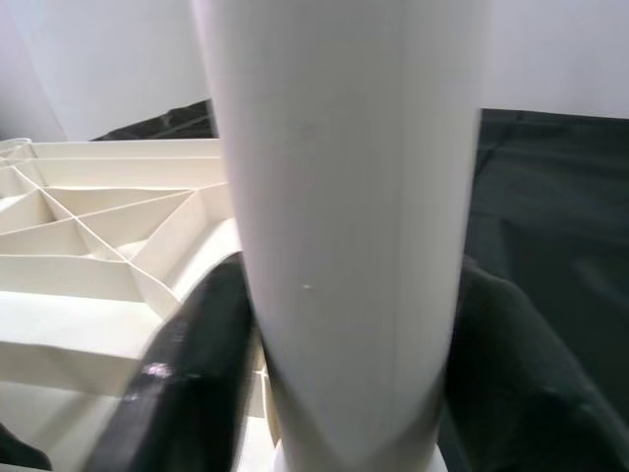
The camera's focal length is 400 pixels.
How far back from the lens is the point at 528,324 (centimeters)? 6.2 centimeters
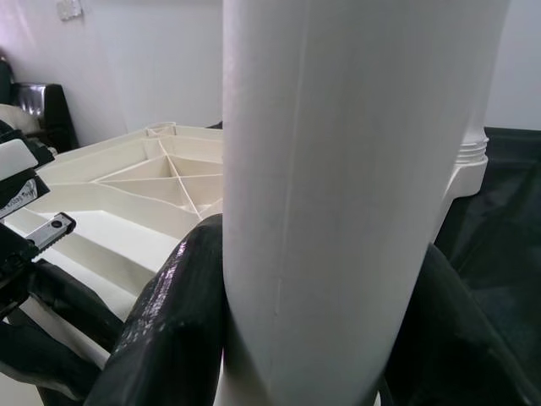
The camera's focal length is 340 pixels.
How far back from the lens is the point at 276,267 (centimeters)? 5.4 centimeters
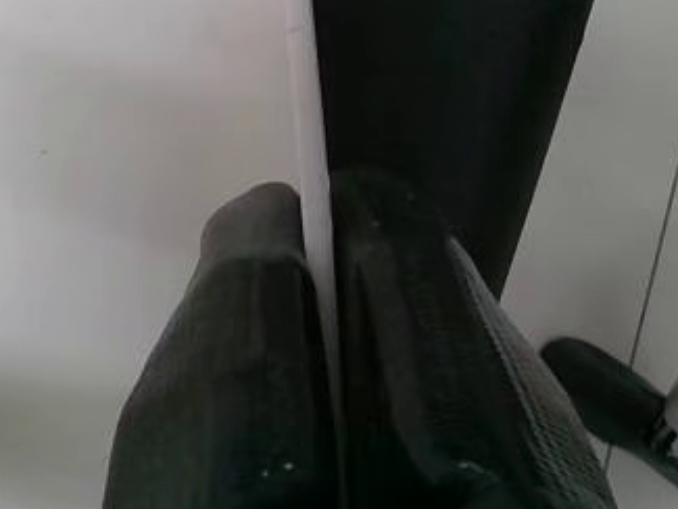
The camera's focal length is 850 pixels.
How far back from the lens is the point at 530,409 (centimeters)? 6.6 centimeters
